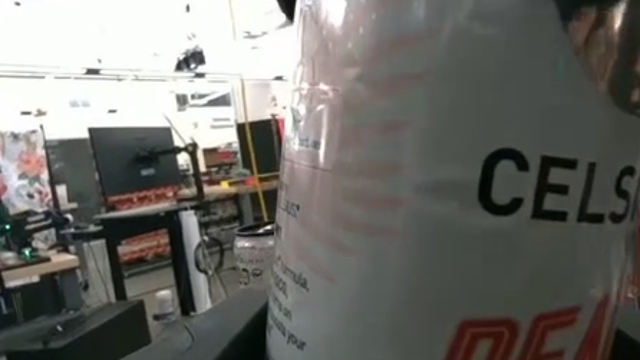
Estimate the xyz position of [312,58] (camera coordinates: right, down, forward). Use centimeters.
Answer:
(-0.1, -1.7, 6.5)

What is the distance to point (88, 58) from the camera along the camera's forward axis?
4649 millimetres

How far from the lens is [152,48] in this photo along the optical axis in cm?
491.5

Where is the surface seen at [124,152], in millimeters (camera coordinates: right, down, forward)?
(-1198, -163, 3023)

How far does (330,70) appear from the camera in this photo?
6.1cm

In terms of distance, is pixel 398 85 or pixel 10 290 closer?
pixel 398 85

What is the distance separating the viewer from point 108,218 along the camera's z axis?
297.1 centimetres

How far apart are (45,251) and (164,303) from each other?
961 millimetres

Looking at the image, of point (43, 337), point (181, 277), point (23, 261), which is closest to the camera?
point (43, 337)

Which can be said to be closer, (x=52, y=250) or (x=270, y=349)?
(x=270, y=349)

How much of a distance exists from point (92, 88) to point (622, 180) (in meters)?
5.227

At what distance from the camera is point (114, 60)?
4.767 metres

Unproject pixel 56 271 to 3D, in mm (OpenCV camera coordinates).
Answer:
(-1296, 459, 2418)

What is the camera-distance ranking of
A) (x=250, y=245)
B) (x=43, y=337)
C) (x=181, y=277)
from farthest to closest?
1. (x=181, y=277)
2. (x=43, y=337)
3. (x=250, y=245)

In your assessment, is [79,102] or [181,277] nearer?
[181,277]

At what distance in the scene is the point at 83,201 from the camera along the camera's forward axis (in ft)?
15.359

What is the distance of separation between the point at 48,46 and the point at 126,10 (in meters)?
0.769

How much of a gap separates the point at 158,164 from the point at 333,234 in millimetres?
3383

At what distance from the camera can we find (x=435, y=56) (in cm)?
5.3

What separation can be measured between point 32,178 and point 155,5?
1.990 meters

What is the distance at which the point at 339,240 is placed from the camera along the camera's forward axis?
61 mm

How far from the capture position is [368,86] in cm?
5.7

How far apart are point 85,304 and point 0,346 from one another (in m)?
0.466
